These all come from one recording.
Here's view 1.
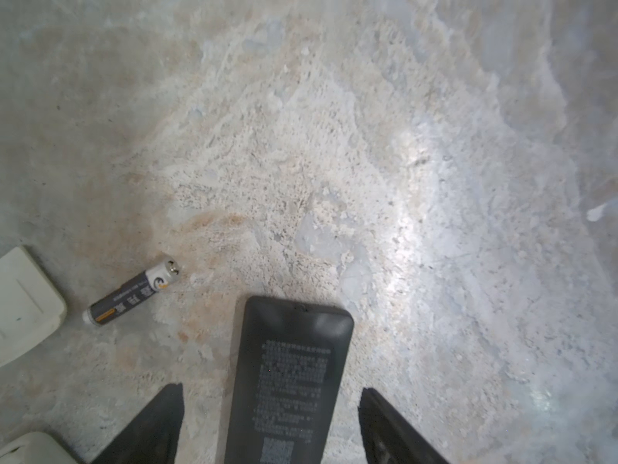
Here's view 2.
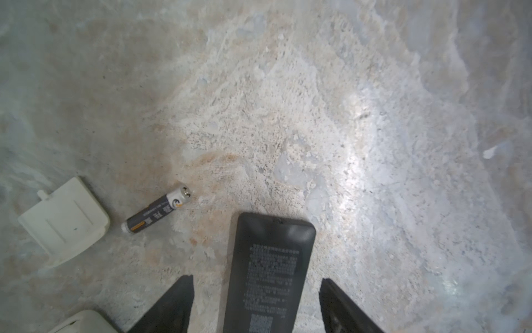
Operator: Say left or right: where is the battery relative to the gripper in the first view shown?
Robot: left
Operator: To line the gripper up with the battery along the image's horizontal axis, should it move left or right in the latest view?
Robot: left
